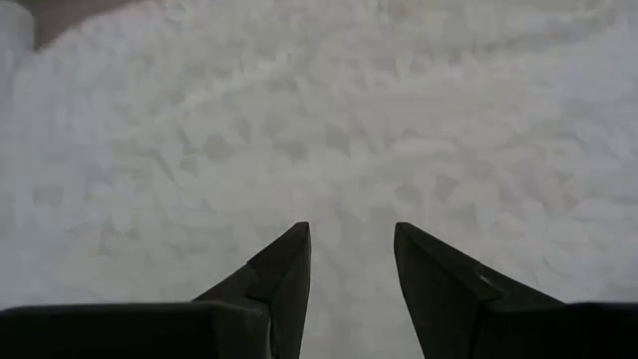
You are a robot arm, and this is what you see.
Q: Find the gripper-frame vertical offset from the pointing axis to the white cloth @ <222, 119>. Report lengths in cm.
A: 2.1 centimeters up
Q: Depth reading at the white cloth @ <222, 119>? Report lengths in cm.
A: 21.7 centimeters
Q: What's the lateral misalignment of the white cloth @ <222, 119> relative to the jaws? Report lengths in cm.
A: 7.7 centimeters left
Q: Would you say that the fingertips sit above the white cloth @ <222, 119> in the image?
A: no
